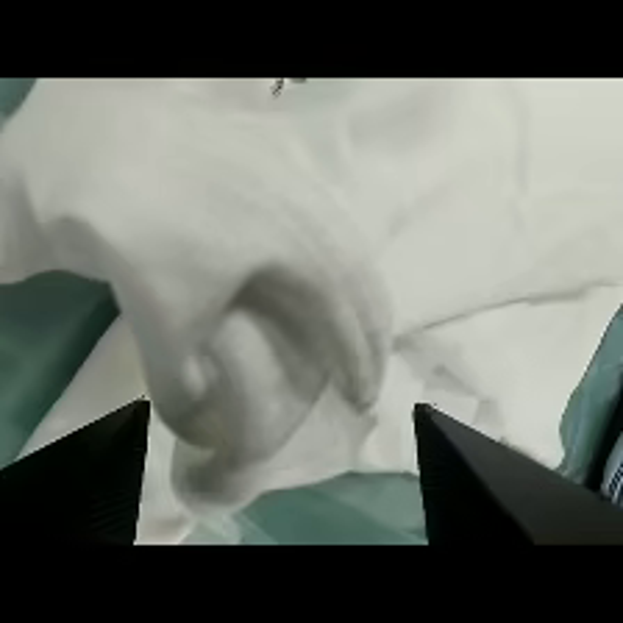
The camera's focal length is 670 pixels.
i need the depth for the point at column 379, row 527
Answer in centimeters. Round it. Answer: 38 cm
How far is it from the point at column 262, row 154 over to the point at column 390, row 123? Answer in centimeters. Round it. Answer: 7 cm
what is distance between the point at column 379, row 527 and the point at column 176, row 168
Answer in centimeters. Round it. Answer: 25 cm
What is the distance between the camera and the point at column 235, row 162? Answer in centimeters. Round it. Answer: 21 cm
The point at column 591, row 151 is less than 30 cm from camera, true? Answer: no
